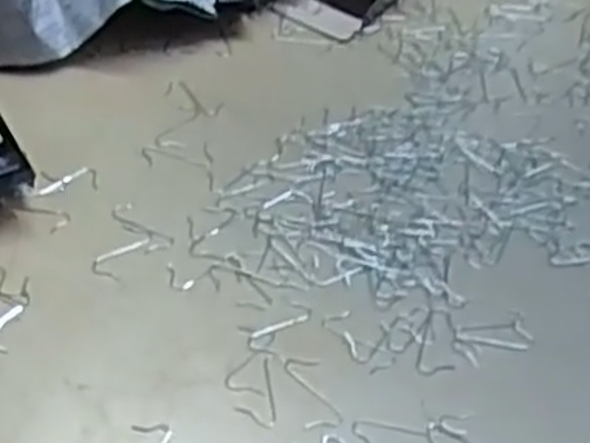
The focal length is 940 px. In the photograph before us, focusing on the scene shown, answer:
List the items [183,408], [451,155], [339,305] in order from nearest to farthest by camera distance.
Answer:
[183,408] < [339,305] < [451,155]

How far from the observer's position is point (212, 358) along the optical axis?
398 millimetres

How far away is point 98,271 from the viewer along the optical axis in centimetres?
42.2

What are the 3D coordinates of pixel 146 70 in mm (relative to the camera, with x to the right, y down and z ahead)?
(-84, -85, 529)

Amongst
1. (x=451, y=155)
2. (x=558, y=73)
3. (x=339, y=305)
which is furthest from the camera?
(x=558, y=73)

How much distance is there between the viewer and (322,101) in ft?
1.732

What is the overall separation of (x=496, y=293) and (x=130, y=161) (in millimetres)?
186

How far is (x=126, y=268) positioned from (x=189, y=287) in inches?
1.21

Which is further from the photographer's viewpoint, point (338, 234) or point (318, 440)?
point (338, 234)

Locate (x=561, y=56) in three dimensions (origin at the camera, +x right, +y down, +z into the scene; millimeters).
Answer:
(151, -95, 588)

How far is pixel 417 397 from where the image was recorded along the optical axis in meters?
0.403

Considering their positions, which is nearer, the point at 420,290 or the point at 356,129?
the point at 420,290

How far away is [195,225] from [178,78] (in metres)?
0.113

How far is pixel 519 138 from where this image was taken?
0.531 m

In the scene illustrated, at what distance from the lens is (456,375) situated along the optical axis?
1.358 feet

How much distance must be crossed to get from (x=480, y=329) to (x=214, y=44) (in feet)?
0.759

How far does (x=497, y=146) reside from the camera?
0.521 meters

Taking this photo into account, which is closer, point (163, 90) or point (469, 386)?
point (469, 386)

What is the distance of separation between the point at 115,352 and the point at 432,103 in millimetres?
244

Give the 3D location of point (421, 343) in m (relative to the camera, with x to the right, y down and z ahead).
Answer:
(0.054, 0.053, 0.423)

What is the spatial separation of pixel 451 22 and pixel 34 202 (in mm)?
291

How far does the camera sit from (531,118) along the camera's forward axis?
0.545 meters

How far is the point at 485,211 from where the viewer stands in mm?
486
